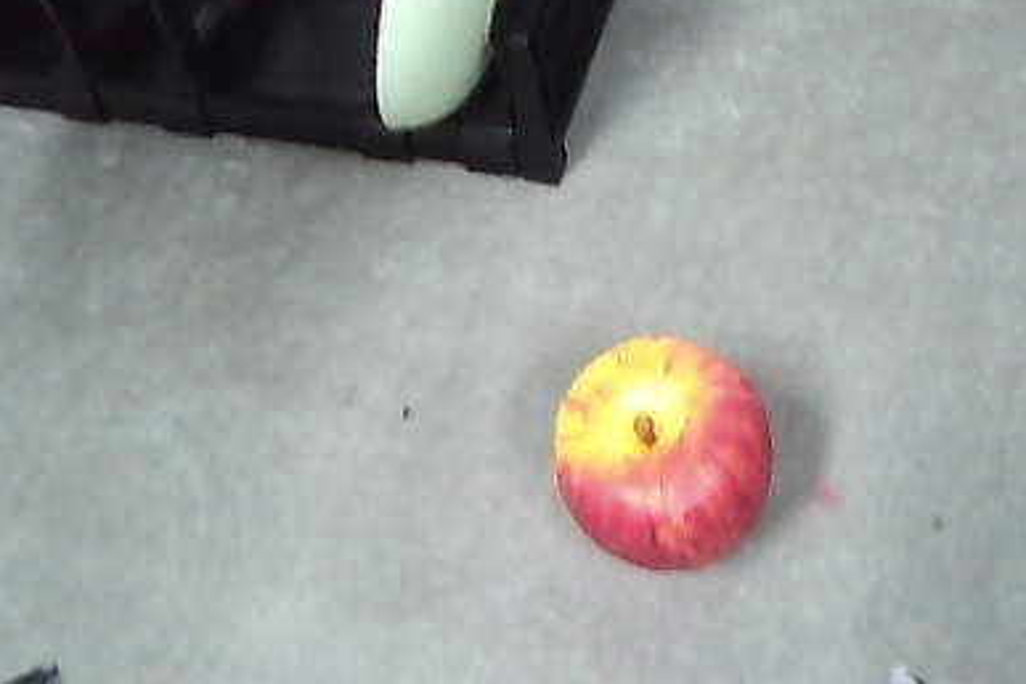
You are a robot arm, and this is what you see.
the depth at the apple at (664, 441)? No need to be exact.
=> It's 37 centimeters away.
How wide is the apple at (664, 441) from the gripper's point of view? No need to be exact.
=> roughly 7 centimeters
